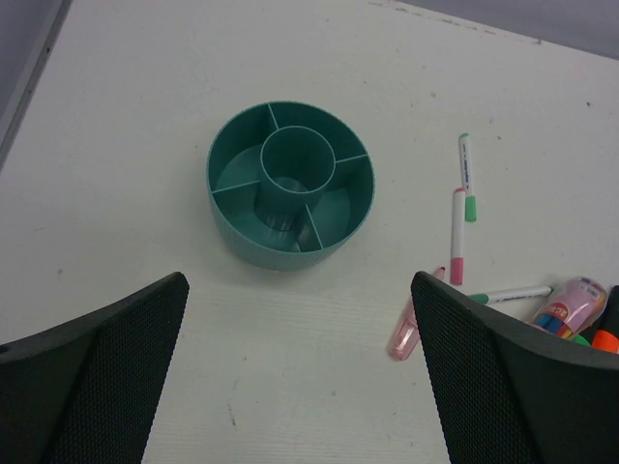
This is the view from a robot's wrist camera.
- If this photo were flipped horizontally, which side would the pink stubby tube be on, right or left?
- Left.
- To extend this photo's scene beyond the pink stubby tube, continuing away from the gripper, should I add canvas on the right or left edge?
- Right.
